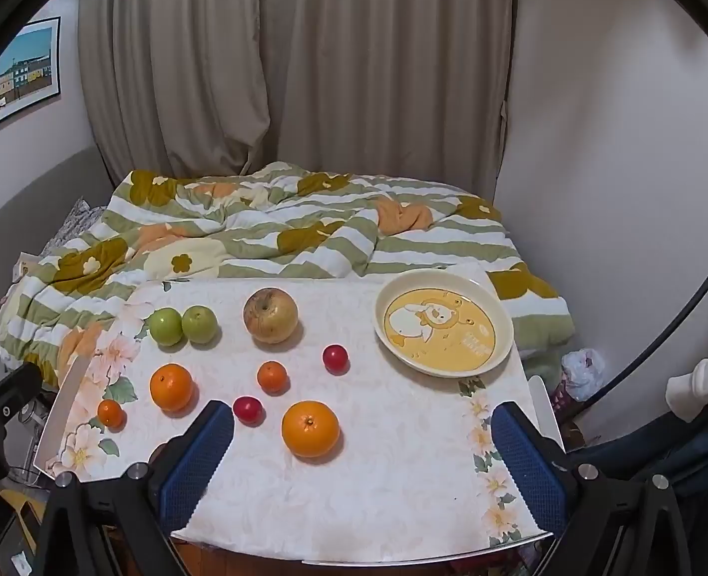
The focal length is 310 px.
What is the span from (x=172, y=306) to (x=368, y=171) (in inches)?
50.38

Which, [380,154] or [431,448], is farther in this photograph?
[380,154]

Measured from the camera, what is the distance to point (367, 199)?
1.14m

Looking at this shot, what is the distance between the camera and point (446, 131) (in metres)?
1.35

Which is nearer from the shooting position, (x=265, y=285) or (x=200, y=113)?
(x=265, y=285)

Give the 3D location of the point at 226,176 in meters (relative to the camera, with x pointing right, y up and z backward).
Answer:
(-0.646, 0.580, -1.404)

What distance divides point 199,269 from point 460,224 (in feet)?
2.85

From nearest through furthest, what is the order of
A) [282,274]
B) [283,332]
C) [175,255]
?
[283,332], [282,274], [175,255]

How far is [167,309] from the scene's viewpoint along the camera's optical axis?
38.2 cm

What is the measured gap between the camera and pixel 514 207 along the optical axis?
1.19 m

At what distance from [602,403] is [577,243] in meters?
0.50

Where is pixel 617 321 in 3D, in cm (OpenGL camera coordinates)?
(71.1, -6.9, -59.8)

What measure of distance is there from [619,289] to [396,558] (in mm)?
825

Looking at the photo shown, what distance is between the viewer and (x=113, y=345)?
0.38m

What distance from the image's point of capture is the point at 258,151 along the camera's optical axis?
1317 mm

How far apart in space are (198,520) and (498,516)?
0.31 m

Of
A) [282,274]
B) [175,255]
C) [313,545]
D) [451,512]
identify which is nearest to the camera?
[313,545]

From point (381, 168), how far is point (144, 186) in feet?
3.65

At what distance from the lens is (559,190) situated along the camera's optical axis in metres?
0.86

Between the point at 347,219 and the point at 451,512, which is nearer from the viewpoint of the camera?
the point at 451,512

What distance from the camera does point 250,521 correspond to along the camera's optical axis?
220 mm

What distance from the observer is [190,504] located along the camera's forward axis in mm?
62

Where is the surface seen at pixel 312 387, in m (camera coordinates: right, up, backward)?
(-0.050, -0.117, -0.350)
